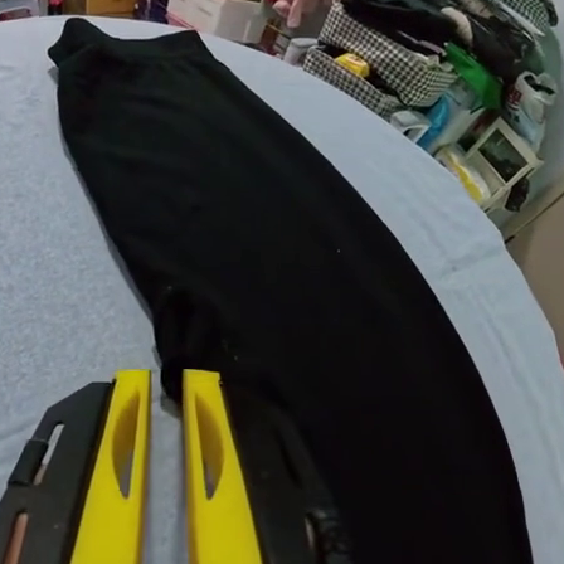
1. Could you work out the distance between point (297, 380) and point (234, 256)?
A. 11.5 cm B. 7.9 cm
A.
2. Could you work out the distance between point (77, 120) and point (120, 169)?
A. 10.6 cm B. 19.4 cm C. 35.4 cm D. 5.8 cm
A.
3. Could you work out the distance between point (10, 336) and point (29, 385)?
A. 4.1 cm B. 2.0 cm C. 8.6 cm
A.
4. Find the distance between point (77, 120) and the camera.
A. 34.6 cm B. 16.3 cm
A.
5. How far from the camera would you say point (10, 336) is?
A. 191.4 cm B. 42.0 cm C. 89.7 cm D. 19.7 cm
D.
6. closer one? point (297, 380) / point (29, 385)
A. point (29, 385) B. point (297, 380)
A.
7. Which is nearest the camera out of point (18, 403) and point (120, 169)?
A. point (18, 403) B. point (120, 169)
A.
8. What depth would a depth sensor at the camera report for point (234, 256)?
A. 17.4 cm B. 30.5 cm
B.
